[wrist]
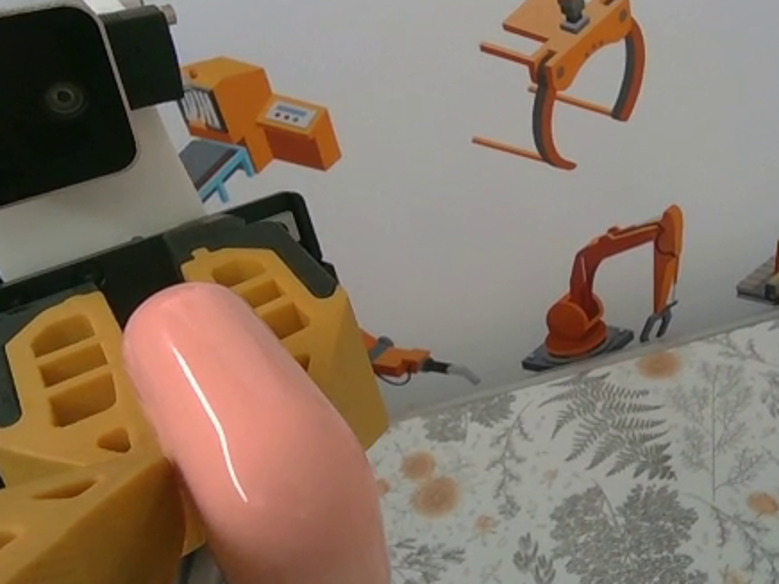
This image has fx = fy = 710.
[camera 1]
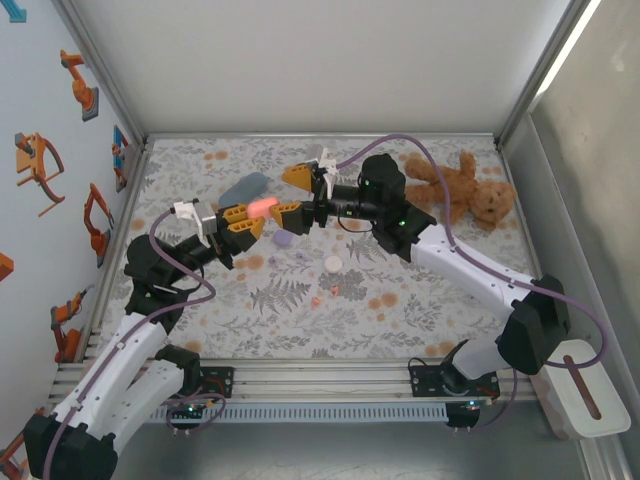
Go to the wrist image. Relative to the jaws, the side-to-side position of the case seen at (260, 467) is 29mm left.
